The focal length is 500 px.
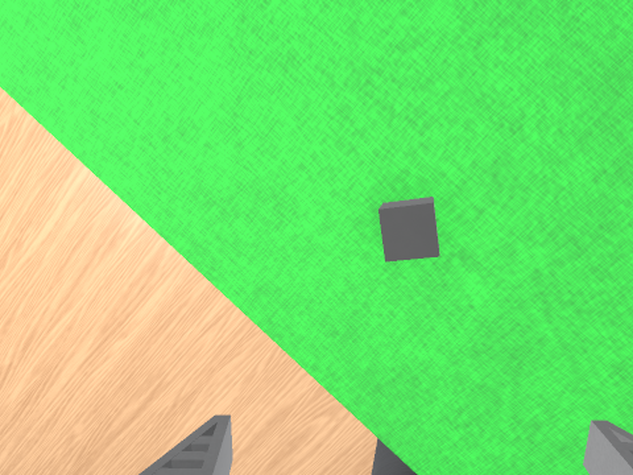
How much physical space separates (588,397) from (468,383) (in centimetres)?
9.7

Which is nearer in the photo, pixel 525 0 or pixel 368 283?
pixel 525 0

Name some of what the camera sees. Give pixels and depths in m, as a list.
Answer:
- block (409, 230): 0.389 m

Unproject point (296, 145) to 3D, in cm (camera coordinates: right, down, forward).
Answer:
(-1.8, -8.0, 43.9)

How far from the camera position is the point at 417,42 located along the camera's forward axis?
1.317 feet

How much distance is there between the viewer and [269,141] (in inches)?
17.44

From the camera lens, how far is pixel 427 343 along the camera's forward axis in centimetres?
44.6

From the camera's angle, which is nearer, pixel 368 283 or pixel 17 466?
pixel 368 283

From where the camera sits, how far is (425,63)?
0.403 meters

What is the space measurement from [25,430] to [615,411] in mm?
1674

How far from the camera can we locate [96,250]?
1.372 metres

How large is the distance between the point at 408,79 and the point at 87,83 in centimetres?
29.6

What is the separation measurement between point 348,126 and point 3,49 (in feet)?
1.134

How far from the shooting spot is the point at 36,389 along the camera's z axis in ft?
4.958

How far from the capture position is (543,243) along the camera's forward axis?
409mm

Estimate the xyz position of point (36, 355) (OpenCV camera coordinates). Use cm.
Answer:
(-83.1, 35.0, 148.7)

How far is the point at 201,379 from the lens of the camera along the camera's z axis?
4.519 ft
